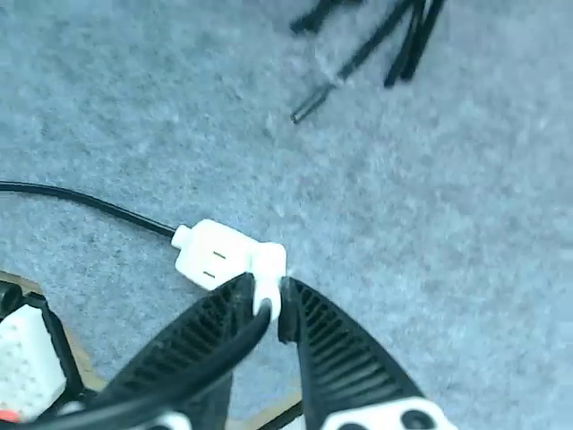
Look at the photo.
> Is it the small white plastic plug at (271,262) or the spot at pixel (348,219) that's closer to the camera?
the small white plastic plug at (271,262)
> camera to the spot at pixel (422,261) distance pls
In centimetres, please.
Depth: 21.3 cm.
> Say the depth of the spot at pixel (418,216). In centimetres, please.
It's roughly 20.8 cm from the lens.
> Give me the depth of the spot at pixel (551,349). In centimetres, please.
It's roughly 21.9 cm from the lens.
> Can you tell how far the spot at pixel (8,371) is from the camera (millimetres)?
Maybe 218 mm.
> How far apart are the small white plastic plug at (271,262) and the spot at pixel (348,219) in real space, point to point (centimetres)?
About 7.9 cm apart.
